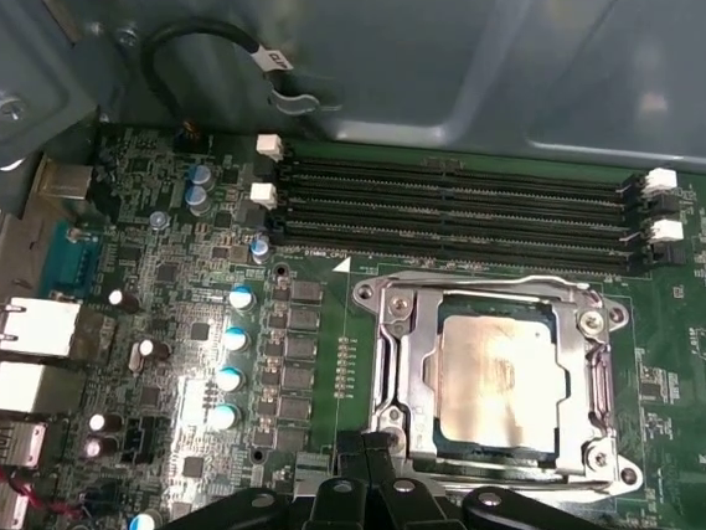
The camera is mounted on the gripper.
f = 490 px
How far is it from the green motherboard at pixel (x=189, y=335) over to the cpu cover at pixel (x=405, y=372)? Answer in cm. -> 7.8
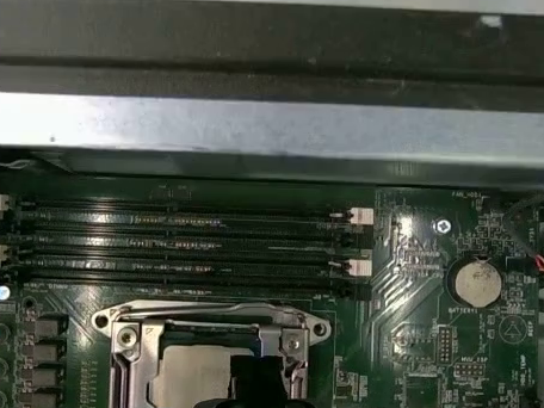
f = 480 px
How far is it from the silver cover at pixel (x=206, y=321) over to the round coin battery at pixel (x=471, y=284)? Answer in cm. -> 11.3
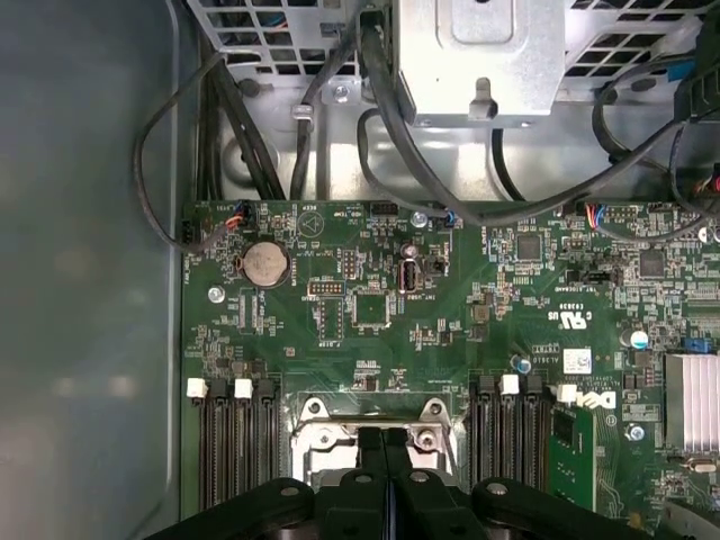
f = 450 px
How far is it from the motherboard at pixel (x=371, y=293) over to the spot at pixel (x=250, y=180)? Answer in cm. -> 8.4
